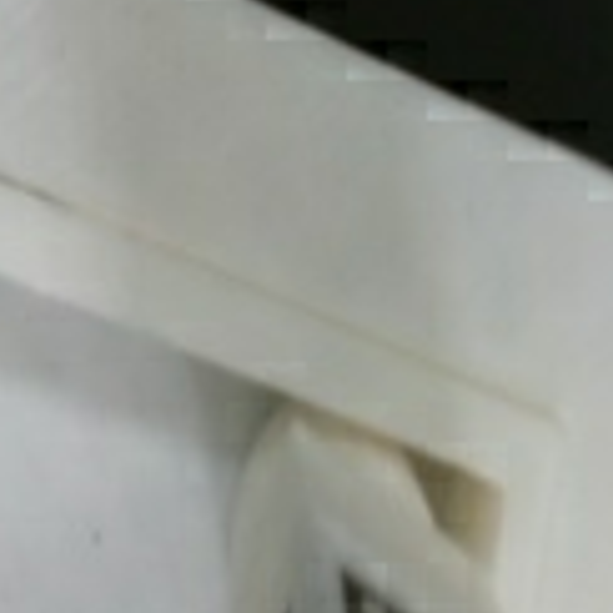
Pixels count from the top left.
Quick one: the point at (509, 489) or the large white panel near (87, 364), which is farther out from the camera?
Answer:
the large white panel near (87, 364)
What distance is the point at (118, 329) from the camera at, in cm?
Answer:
12.8 cm
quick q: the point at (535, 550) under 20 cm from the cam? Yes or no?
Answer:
yes
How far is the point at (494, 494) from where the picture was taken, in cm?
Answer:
10.9 cm
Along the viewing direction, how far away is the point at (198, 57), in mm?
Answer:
100 mm
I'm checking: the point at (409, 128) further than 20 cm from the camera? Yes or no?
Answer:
no
